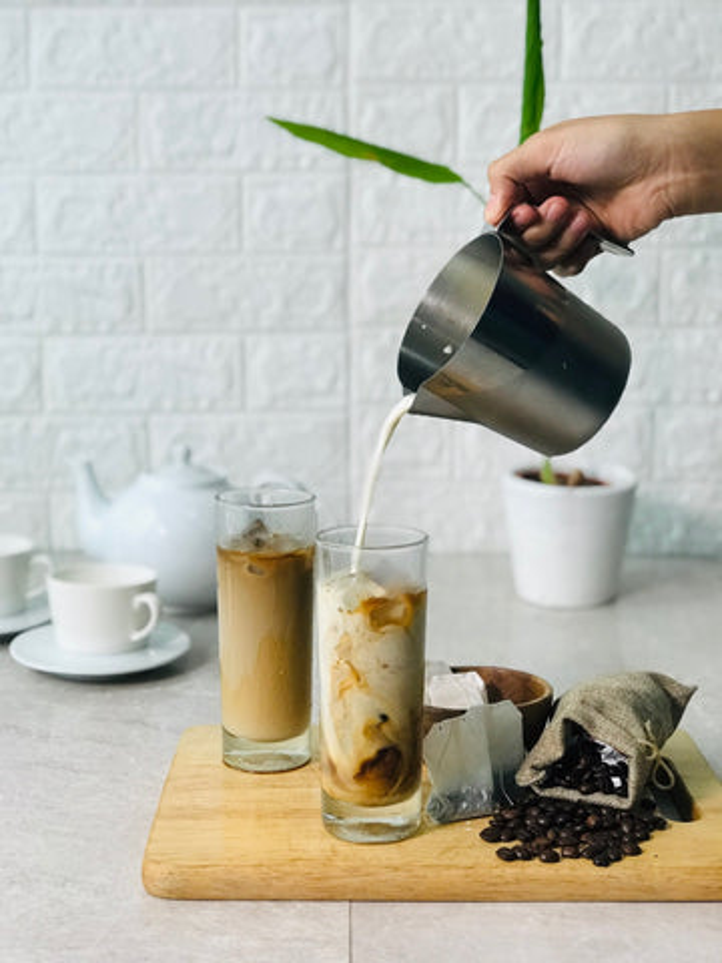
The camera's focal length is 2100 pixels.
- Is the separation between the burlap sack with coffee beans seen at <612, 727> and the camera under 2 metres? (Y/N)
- Y.
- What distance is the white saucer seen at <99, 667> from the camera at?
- 1.33 metres.
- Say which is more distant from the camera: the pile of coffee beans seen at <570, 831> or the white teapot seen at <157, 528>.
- The white teapot.
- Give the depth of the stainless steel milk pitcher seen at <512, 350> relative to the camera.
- 1.11 metres.
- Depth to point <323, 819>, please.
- 1.06 metres.
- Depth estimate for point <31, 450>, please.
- 1.73 metres.
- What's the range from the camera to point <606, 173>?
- 1.29 metres.
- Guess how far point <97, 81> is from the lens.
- 1.67 metres.
